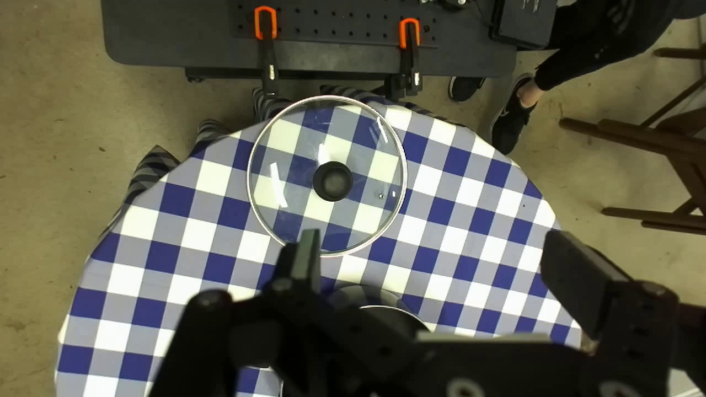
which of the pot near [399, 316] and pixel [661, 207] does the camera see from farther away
pixel [661, 207]
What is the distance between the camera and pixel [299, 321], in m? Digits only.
0.101
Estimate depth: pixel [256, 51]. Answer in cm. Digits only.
57.5
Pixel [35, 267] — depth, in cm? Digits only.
127.2
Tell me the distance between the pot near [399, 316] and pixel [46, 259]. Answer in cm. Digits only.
124.7
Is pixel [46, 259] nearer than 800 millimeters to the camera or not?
nope
